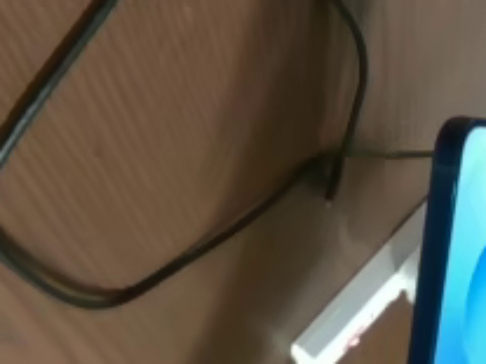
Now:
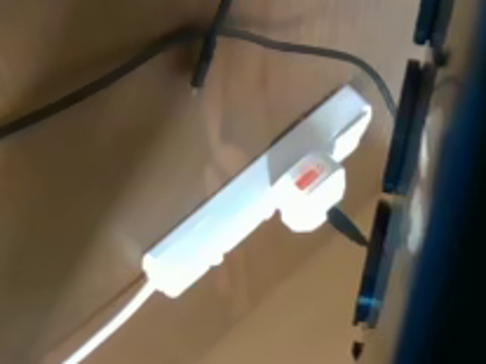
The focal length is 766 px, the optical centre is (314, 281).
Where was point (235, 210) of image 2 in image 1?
[366, 296]
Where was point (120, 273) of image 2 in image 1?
[273, 361]
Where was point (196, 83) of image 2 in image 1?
[329, 197]
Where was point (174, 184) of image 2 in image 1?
[314, 280]
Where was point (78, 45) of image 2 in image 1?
[242, 184]
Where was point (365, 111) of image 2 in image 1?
hidden
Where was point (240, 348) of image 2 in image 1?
out of view
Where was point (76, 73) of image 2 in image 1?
[240, 205]
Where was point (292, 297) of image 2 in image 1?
out of view
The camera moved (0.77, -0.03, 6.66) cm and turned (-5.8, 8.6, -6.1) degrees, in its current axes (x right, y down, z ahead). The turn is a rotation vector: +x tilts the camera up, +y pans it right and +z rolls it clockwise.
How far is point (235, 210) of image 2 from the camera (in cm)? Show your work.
Same point in image 1: (366, 296)
Lens distortion: small
Without the rotation = (366, 296) rotated by (5.8, -8.6, 6.1) degrees = (253, 218)
Disparity in x = 253 - 235 = 18 px
Pixels from centre = 253 - 314 = -61 px
Depth = (focal length * move right - pixels from centre * move ahead) / disparity = (766 * 0.77 - (-61) * 6.66) / 18 = (589.82 - (-406.26)) / 18 = 996.08 / 18 = 55.3 cm
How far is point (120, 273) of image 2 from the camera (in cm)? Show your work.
Same point in image 1: (273, 361)
Lens distortion: small
Without the rotation = (273, 361) rotated by (5.8, -8.6, 6.1) degrees = (152, 273)
Disparity in x = 152 - 120 = 32 px
Pixels from centre = 152 - 314 = -162 px
Depth = (focal length * move right - pixels from centre * move ahead) / disparity = (766 * 0.77 - (-162) * 6.66) / 32 = (589.82 - (-1078.92)) / 32 = 1668.74 / 32 = 52.1 cm
